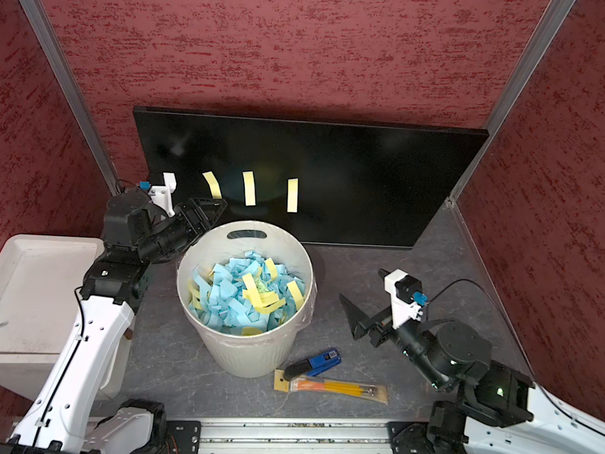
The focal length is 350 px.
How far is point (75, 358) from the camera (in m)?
0.43
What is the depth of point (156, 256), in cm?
58.6
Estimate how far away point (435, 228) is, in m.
1.15
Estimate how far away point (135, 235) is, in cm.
53.0
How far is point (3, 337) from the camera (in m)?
0.65
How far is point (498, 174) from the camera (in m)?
1.04
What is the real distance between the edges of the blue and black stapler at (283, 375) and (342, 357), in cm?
15.3
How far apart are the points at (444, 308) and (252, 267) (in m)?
0.56
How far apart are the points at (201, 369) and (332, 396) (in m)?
0.32
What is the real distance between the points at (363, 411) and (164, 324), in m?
0.53
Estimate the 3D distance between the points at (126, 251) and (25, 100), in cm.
54.5
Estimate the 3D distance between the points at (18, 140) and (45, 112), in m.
0.14
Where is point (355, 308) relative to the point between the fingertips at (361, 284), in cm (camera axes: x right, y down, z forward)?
-2.4, 3.2, -5.9
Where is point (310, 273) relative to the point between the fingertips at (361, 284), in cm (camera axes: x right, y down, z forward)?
-9.1, -1.6, 2.3
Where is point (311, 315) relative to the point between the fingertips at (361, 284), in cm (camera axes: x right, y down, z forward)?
-9.1, 6.3, 1.9
